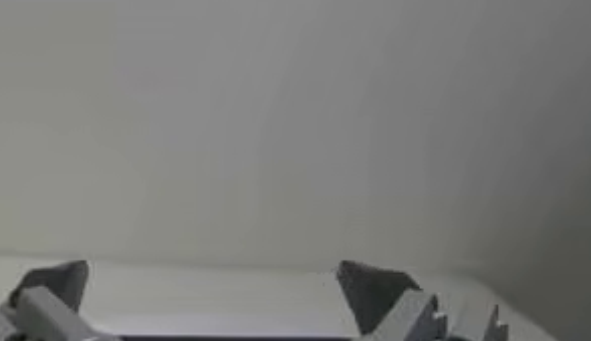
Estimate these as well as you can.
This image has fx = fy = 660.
front-most of the surface at [567, 309], the surface at [351, 45]: surface at [351, 45]
the surface at [460, 3] z distance from camera (mm): 667
the surface at [15, 168] depth (mm): 621
